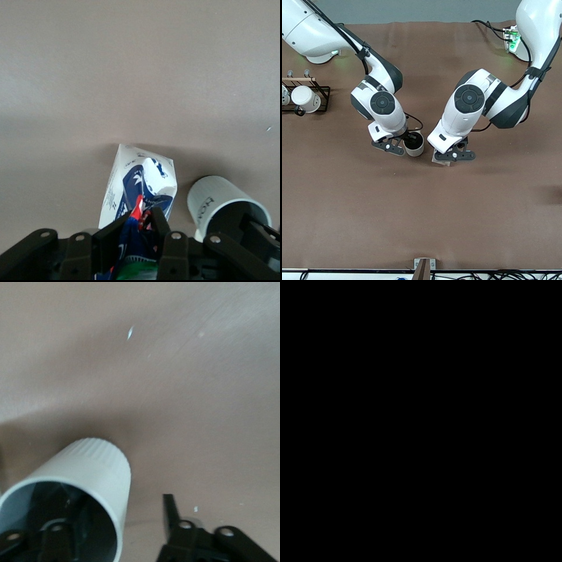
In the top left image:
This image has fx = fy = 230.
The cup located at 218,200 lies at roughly 26.4 cm from the camera.
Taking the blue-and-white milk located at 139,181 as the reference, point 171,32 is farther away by 13.1 cm.
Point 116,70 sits 31.3 cm from the camera.
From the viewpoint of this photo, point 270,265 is 18.7 cm away.
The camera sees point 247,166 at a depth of 33.5 cm.
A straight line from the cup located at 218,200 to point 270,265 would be 8.8 cm long.
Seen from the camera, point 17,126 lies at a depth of 32.3 cm.
